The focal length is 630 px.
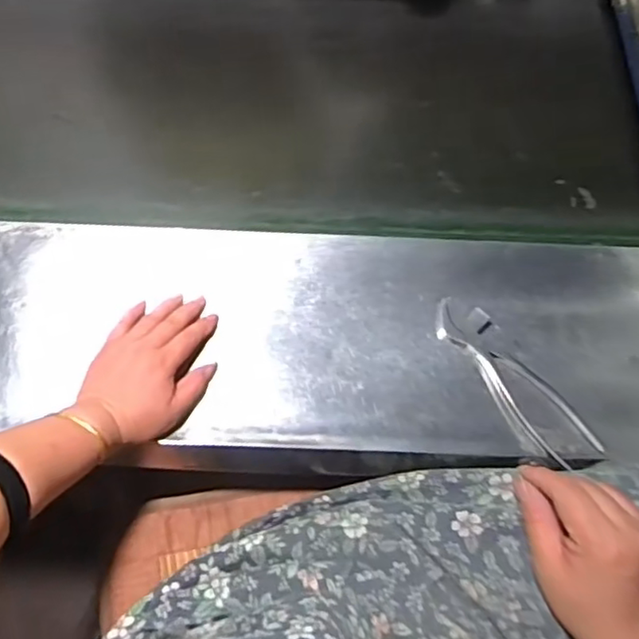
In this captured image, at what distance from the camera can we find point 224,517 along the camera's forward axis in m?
0.668

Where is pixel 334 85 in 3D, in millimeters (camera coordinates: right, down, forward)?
(20, -314, 832)

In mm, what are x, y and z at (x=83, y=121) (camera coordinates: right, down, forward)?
(-293, -246, 751)

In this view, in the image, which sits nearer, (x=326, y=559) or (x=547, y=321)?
(x=326, y=559)

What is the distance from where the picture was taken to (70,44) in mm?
770

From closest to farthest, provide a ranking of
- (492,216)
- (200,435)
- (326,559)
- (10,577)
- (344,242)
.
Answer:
(326,559) → (200,435) → (344,242) → (492,216) → (10,577)

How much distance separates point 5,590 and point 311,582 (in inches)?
40.52

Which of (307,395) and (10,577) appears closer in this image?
(307,395)

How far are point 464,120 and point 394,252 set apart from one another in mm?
244

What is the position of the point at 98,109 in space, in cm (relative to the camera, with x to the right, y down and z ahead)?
(-27.7, -26.4, 75.9)

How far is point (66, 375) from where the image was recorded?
0.604 metres

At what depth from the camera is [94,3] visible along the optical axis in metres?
0.791

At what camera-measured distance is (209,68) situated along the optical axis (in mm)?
783

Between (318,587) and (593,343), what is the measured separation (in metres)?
0.386

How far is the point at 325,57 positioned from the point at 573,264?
1.348ft

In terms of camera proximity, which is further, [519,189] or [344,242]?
[519,189]

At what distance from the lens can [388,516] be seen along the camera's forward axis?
51.6cm

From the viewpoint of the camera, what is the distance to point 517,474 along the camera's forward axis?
49.8 cm

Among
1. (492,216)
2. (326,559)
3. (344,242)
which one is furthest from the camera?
(492,216)

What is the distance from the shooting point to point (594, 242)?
72.6cm

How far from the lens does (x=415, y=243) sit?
66.6 centimetres

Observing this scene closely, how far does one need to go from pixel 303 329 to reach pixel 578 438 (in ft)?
0.919

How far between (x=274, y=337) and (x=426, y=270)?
175 mm
